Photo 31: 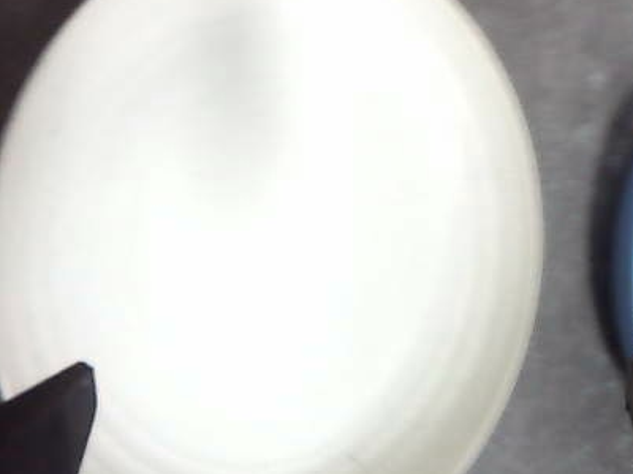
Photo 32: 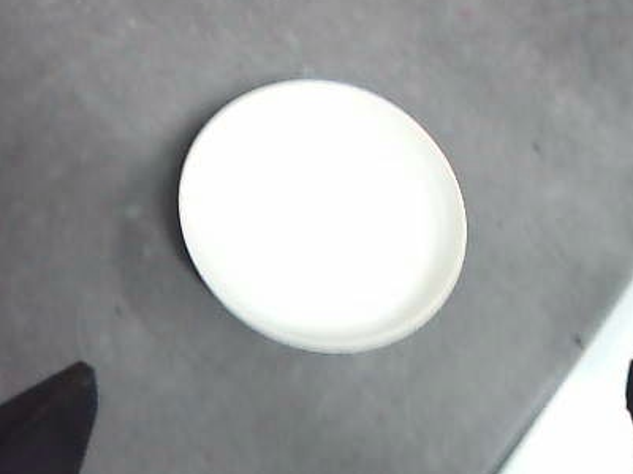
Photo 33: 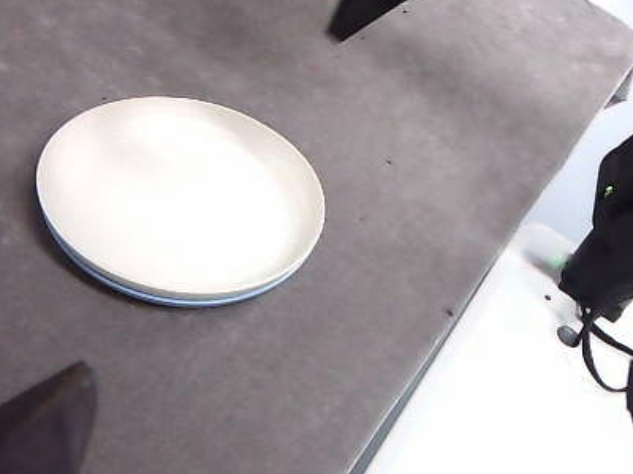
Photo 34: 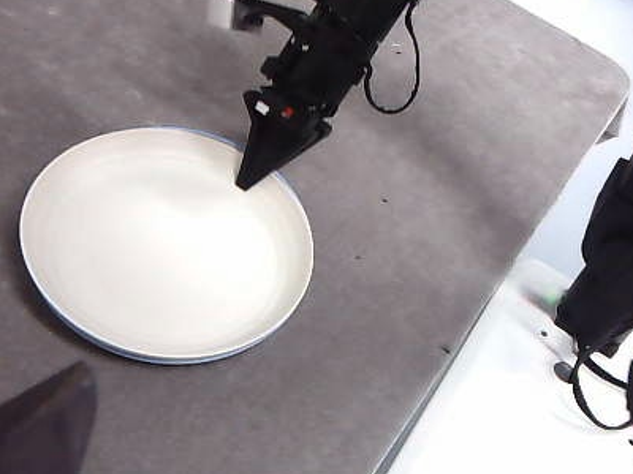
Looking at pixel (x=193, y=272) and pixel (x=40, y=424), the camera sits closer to pixel (x=40, y=424).
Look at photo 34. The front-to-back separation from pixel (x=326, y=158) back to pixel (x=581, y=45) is 30.1 cm.
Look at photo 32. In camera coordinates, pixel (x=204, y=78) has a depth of 54.2 cm.
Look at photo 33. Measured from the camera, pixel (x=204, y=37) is 69.4 cm away.
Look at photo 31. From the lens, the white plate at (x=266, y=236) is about 24.2 cm away.
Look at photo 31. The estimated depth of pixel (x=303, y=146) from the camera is 24.9 cm.
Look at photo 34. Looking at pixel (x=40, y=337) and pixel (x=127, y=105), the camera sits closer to pixel (x=40, y=337).
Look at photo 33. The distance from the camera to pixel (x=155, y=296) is 48.8 cm.
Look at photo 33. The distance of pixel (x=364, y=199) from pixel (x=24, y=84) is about 29.1 cm.
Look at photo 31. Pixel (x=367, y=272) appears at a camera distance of 26.8 cm.
